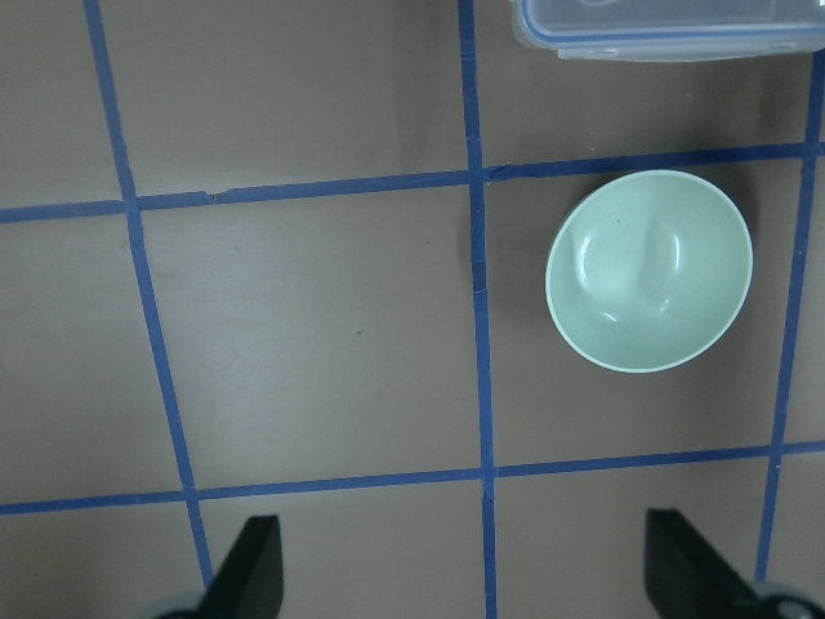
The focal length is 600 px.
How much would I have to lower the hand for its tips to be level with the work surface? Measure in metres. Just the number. 0.295
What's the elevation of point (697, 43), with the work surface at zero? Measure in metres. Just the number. 0.073
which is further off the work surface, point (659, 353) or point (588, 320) point (659, 353)
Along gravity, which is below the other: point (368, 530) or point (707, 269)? point (368, 530)
